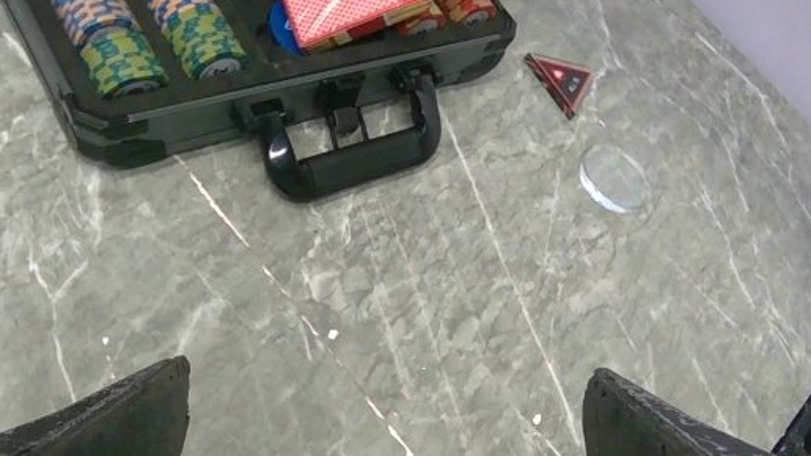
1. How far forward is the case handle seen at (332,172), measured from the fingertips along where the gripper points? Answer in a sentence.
Along where the gripper points, the separation between its tips and the case handle seen at (332,172) is 26.2 centimetres.
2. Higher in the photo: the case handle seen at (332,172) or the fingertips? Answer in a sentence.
The case handle seen at (332,172) is higher in the photo.
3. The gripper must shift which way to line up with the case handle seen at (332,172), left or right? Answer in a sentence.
From the hand's current position, the case handle seen at (332,172) is to the left.
